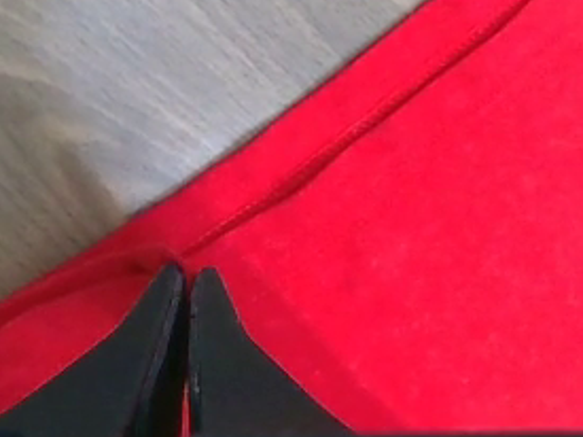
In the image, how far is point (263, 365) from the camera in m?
0.098

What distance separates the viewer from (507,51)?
0.721 feet

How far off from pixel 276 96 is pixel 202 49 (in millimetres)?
22

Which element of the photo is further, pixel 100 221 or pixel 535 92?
pixel 535 92

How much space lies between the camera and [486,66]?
219 mm

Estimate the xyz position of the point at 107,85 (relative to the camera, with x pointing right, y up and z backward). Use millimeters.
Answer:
(-42, 30, -185)

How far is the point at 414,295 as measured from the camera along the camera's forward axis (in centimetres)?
22.8

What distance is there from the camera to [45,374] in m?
0.191

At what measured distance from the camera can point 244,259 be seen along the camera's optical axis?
8.10 inches

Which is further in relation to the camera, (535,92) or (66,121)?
(535,92)

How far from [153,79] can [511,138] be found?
99 millimetres

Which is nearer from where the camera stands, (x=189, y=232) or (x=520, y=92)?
(x=189, y=232)

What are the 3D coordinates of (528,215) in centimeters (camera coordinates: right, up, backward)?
(6.5, 0.1, -23.5)

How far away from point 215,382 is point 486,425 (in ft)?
0.564

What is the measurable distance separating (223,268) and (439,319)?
6.5cm

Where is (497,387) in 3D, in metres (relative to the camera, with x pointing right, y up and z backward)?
(0.058, -0.048, -0.244)

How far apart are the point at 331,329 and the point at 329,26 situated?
0.256 feet

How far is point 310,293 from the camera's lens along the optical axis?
0.216m

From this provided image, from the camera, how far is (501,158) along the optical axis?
0.747ft

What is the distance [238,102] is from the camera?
7.78 inches

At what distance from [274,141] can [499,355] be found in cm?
9.3
